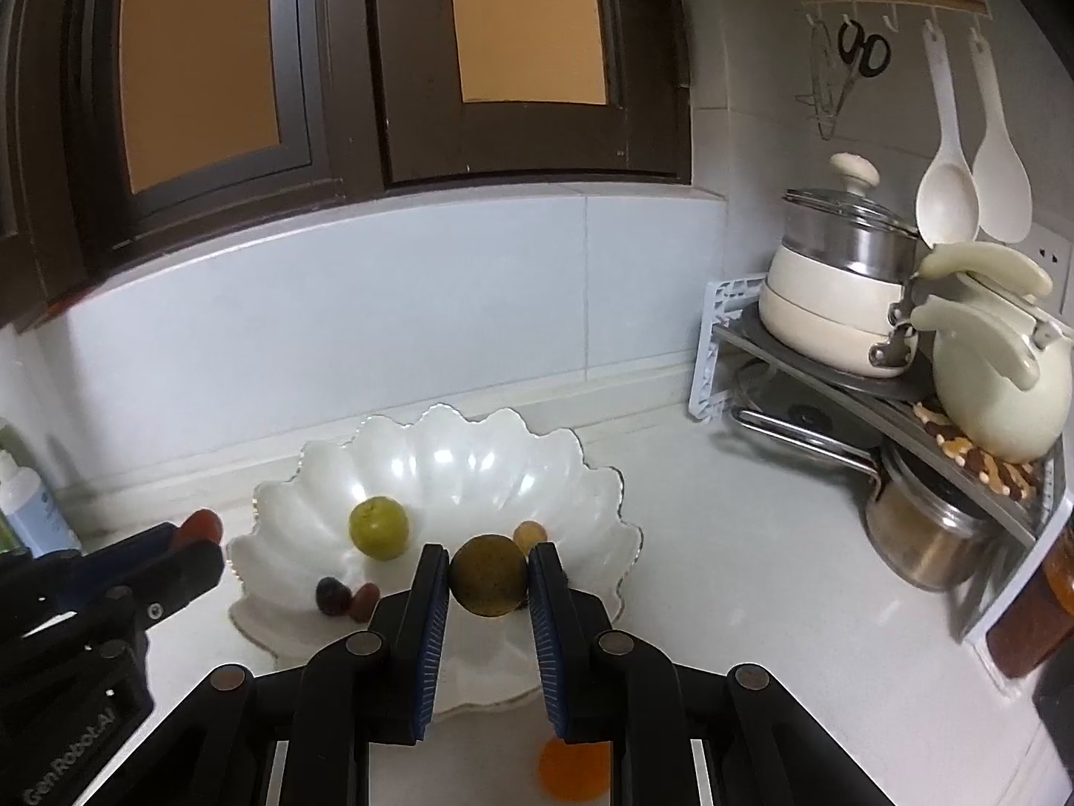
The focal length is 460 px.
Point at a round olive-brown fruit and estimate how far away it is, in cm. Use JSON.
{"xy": [489, 575], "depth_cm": 11.4}
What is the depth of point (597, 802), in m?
0.19
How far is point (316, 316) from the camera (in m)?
0.37
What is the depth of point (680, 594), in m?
0.31
